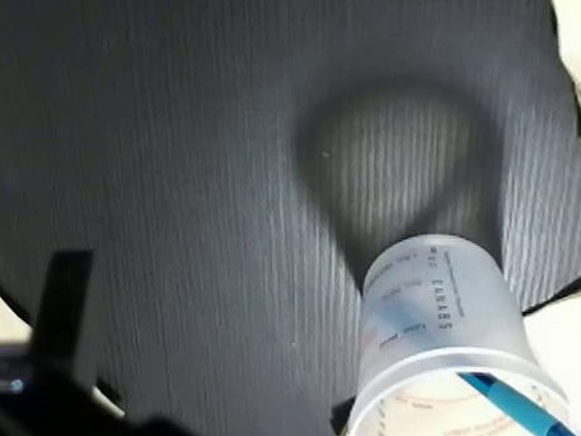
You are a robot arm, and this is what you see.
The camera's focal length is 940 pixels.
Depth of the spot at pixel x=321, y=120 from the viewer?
roughly 43.3 centimetres
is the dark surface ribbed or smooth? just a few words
ribbed, with fine lines
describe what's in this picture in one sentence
a translucent plastic cup with printed markings and a blue pen-like stick in it sits on a dark ribbed surface, casting a shadow, with a blurry black part at the lower left.
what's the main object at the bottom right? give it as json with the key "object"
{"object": "translucent plastic cup"}
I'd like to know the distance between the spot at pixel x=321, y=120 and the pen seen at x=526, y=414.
roughly 15.2 centimetres
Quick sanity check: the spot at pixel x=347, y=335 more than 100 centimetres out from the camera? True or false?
false
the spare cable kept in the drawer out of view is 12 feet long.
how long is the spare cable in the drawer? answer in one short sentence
the spare cable is 12 feet long.
